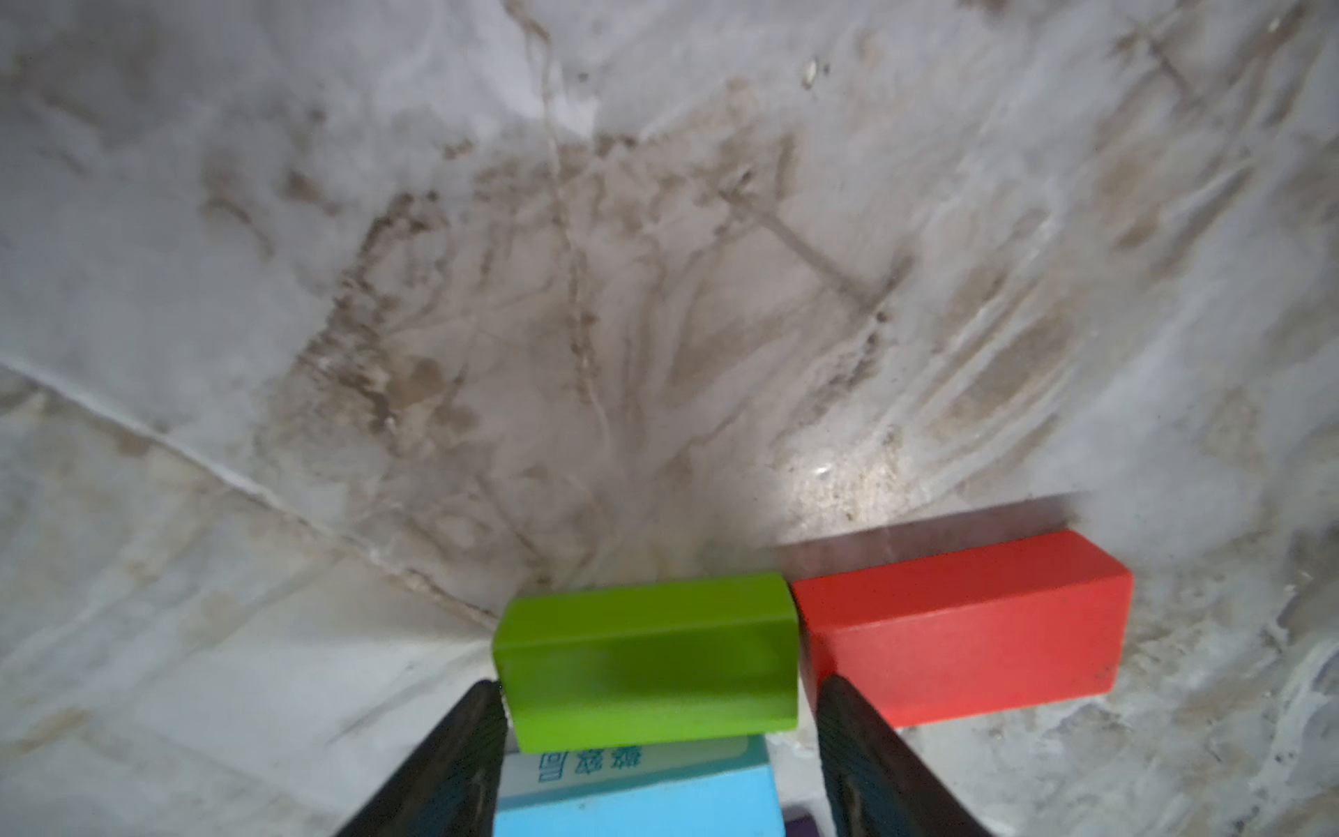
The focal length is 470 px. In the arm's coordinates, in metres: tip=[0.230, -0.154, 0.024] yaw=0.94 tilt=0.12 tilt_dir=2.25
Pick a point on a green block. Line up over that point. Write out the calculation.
Green block: at (645, 651)
Spot straight below the gripper: (661, 699)
Offset right in the picture ≈ -0.003 m
Offset up in the picture ≈ 0.013 m
Picture right, in the arm's axes = (cos(yaw), sin(yaw)) = (cos(0.94), sin(0.94)) = (0.590, 0.808)
Picture up, in the arm's axes = (-sin(yaw), cos(yaw)) = (-0.808, 0.590)
Move = offset right · picture right + offset up · picture up = -0.003 · (0.590, 0.808) + 0.013 · (-0.808, 0.590) = (-0.012, 0.005) m
Target = tip + move = (0.230, -0.154) + (-0.012, 0.005) = (0.218, -0.149) m
Length of the move = √((-0.012)² + 0.005²) = 0.013 m
Lined up before moving (within 0.02 m)? 0.013 < 0.02, so yes
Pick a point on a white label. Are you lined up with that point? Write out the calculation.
White label: at (638, 764)
Spot straight below the gripper: (661, 699)
Offset right in the picture ≈ -0.005 m
Offset up in the picture ≈ -0.024 m
Picture right, in the arm's axes = (cos(yaw), sin(yaw)) = (cos(0.94), sin(0.94)) = (0.590, 0.808)
Picture up, in the arm's axes = (-sin(yaw), cos(yaw)) = (-0.808, 0.590)
Move = offset right · picture right + offset up · picture up = -0.005 · (0.590, 0.808) + (-0.024) · (-0.808, 0.590) = (0.016, -0.018) m
Target = tip + move = (0.230, -0.154) + (0.016, -0.018) = (0.246, -0.172) m
Length of the move = √(0.016² + (-0.018)²) = 0.024 m
Lined up (within 0.02 m)? 0.024 ≥ 0.02, so no
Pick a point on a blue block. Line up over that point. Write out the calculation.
Blue block: at (638, 808)
Spot straight below the gripper: (661, 699)
Offset right in the picture ≈ -0.006 m
Offset up in the picture ≈ -0.031 m
Picture right, in the arm's axes = (cos(yaw), sin(yaw)) = (cos(0.94), sin(0.94)) = (0.590, 0.808)
Picture up, in the arm's axes = (-sin(yaw), cos(yaw)) = (-0.808, 0.590)
Move = offset right · picture right + offset up · picture up = -0.006 · (0.590, 0.808) + (-0.031) · (-0.808, 0.590) = (0.022, -0.023) m
Target = tip + move = (0.230, -0.154) + (0.022, -0.023) = (0.252, -0.177) m
Length of the move = √(0.022² + (-0.023)²) = 0.032 m
Lined up before moving (within 0.02 m)? 0.032 ≥ 0.02, so no
